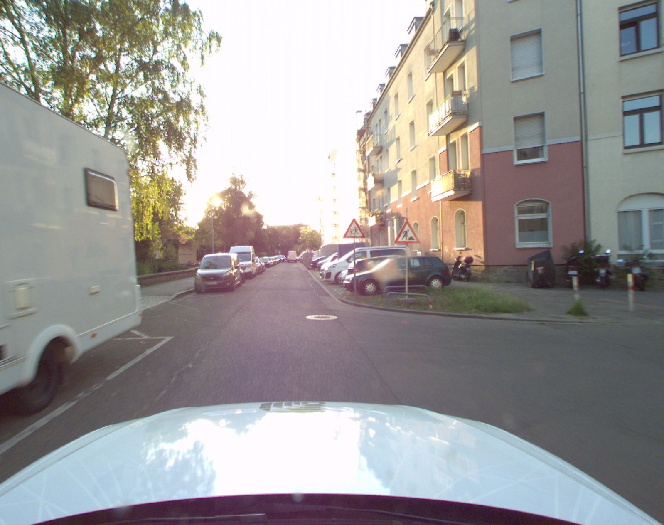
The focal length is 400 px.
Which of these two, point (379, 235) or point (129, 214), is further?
point (379, 235)

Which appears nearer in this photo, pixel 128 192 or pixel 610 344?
pixel 128 192

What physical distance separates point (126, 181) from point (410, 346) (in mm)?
5314

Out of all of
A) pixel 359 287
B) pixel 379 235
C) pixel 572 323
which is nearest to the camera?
pixel 572 323

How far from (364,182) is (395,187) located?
463 inches

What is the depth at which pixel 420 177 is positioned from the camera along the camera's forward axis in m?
27.4

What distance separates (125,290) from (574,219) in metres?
17.2

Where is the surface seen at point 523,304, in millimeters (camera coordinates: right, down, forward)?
(4856, 1046, 11065)

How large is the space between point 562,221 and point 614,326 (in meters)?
9.52

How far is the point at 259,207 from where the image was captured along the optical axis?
2596 inches

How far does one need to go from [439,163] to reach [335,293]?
11.3 metres

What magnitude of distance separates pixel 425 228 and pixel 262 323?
19.5 metres

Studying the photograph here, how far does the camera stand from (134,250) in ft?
20.0

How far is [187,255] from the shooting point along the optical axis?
183 ft

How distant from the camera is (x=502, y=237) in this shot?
1826cm

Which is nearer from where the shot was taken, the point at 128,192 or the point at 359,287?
the point at 128,192

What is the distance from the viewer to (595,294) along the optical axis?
1379cm

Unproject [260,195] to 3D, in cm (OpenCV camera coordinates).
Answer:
(-1173, -1062, 6396)

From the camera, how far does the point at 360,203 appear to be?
43.5 meters

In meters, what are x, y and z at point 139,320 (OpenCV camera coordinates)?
(-3.10, 0.92, 6.18)

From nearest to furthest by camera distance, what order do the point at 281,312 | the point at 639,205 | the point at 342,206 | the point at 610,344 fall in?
the point at 610,344, the point at 281,312, the point at 639,205, the point at 342,206

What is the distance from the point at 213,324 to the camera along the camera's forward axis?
364 inches

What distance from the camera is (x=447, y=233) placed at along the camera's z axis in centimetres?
2335
